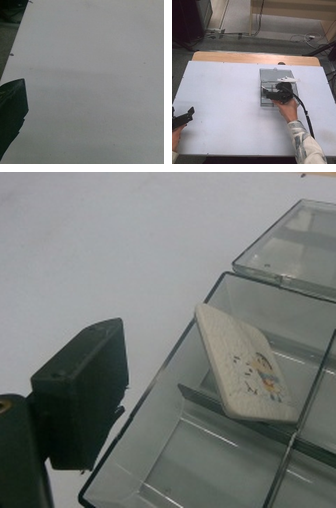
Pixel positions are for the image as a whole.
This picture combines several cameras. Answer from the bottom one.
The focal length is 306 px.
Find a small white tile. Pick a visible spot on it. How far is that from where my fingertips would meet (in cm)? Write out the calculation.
Where the fingertips would meet: at (236, 357), depth ≈ 11.2 cm
Small white tile: at (245, 363), depth ≈ 13.9 cm
Forward = object depth - fingertip depth = 13.9 - 11.2 = 2.7 cm
Right of the fingertips ≈ 0.6 cm
Down from the fingertips ≈ 0.4 cm
Total distance = √(forward² + right² + down²) = √(2.7² + 0.6² + 0.4²) = 2.8 cm
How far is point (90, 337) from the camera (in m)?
0.083
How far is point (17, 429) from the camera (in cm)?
6.0
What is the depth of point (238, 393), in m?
0.121
